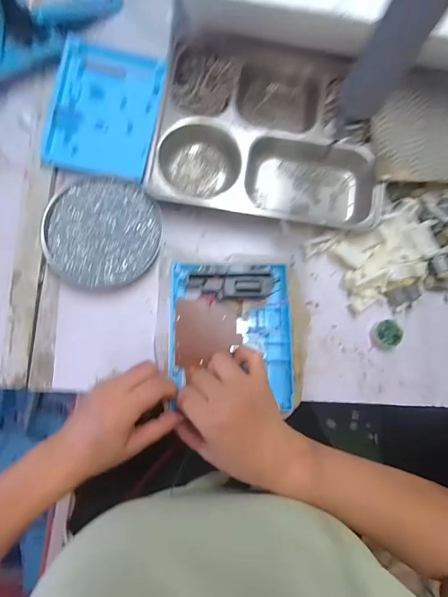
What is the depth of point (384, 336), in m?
0.414
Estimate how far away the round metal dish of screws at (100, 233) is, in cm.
41.5
